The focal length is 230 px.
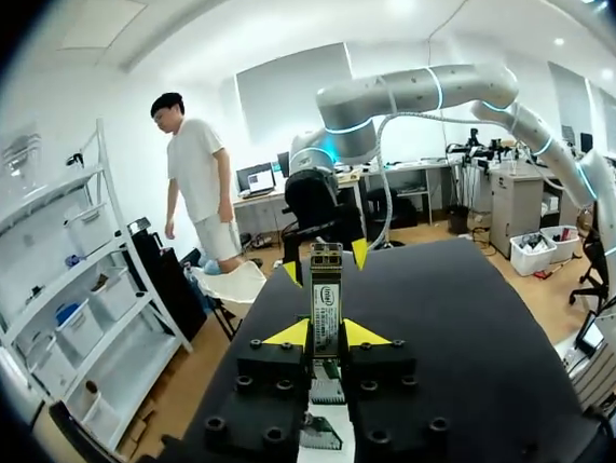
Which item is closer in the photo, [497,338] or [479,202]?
[497,338]

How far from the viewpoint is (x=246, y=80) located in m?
2.729

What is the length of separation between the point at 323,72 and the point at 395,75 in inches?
110.04

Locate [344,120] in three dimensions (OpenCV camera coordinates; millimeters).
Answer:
(65, -207, 382)

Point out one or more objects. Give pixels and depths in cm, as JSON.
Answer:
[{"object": "optical module", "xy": [324, 295], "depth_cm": 10.1}]

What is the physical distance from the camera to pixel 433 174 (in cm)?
244.8

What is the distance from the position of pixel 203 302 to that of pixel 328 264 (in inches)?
83.29

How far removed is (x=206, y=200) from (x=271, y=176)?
1.772 metres

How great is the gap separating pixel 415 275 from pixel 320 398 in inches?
16.29

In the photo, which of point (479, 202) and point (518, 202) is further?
point (479, 202)

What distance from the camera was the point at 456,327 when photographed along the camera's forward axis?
0.349 m

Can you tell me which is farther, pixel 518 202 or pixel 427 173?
pixel 427 173

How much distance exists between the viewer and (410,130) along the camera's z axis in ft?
8.138

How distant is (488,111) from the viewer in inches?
13.82

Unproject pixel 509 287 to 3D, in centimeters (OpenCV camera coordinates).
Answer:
(47.8, 13.3, 36.9)

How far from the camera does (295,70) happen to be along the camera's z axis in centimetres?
253.7

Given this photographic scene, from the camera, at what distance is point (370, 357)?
71mm

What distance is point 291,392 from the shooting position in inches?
2.44
